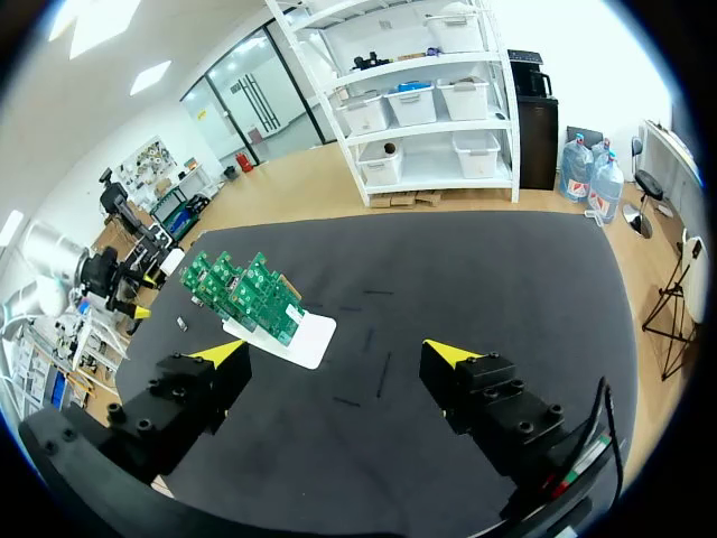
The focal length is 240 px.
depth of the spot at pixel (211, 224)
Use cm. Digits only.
305.1
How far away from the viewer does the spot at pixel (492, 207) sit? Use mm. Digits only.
1314
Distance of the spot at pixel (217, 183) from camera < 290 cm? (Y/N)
N
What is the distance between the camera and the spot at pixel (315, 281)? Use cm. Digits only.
40.6
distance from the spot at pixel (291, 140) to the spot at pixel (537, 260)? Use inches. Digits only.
161.1
